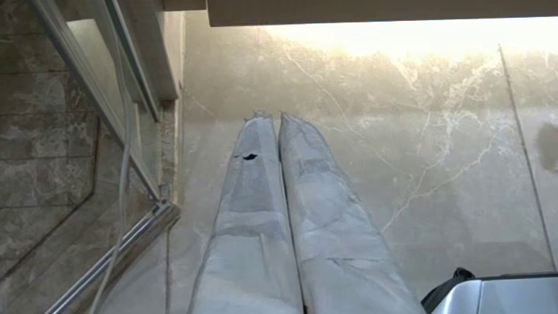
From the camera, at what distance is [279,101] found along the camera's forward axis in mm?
857

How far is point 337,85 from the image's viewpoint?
87.6 centimetres

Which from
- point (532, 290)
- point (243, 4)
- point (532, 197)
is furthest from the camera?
point (532, 197)

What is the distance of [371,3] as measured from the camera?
681 millimetres

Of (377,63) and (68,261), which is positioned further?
(377,63)

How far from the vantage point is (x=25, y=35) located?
2.750 ft

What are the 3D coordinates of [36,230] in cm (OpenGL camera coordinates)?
(-35.9, -10.9, -70.6)

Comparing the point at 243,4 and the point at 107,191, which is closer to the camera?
the point at 243,4

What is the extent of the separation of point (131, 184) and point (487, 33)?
0.678 metres

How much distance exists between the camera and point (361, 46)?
2.980 ft

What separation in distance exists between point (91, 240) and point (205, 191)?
18.7cm

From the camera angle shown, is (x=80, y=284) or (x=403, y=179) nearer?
(x=80, y=284)

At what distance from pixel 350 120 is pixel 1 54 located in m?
0.604

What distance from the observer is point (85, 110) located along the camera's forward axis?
2.633 feet

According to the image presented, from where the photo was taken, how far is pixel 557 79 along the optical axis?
0.913 metres

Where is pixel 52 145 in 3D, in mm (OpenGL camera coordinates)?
(-364, 18, -767)

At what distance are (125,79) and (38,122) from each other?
11.21 inches

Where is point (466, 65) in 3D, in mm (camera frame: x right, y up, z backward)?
(320, 158, -909)

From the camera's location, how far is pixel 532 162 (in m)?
0.851

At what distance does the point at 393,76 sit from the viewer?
2.923ft

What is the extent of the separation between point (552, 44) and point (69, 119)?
0.848 m

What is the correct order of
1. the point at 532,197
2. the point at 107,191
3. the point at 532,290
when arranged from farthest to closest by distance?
1. the point at 532,197
2. the point at 107,191
3. the point at 532,290

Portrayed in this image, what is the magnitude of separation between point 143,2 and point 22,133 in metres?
0.357
